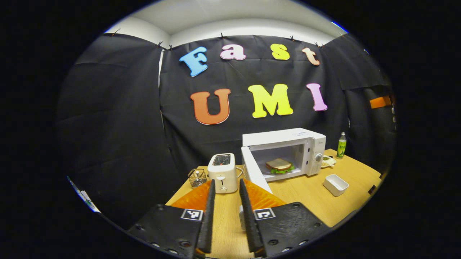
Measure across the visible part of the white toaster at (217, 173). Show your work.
True size ~ 12.5 cm
Edges: (207, 175), (236, 172)
Apparent size = sqrt((236 - 207)**2 + (175 - 172)**2) = 29 px
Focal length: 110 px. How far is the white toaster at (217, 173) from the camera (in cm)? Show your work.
Depth = focal length * true size / apparent size = 110 * 12.5 / 29 = 47.4 cm
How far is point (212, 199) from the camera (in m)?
0.094
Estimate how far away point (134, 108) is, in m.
0.569
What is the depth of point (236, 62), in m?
0.822
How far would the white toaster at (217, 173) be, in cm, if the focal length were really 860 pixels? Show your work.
Depth = focal length * true size / apparent size = 860 * 12.5 / 29 = 370.7 cm
